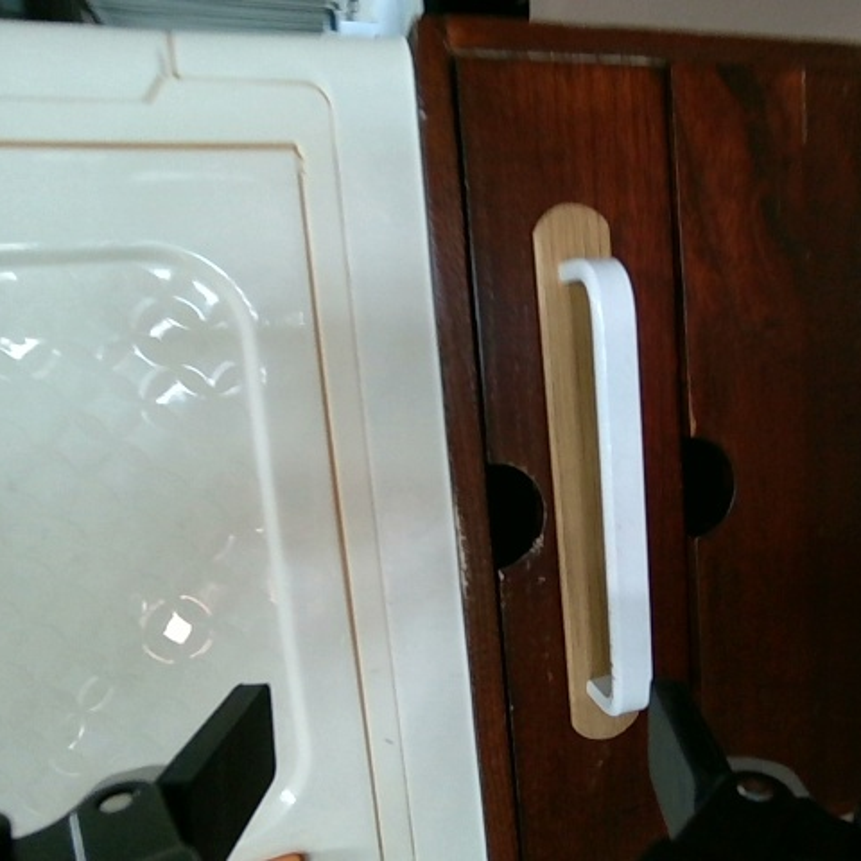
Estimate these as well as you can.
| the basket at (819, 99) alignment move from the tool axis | basket not found |
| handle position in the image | (617, 487) |
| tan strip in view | yep |
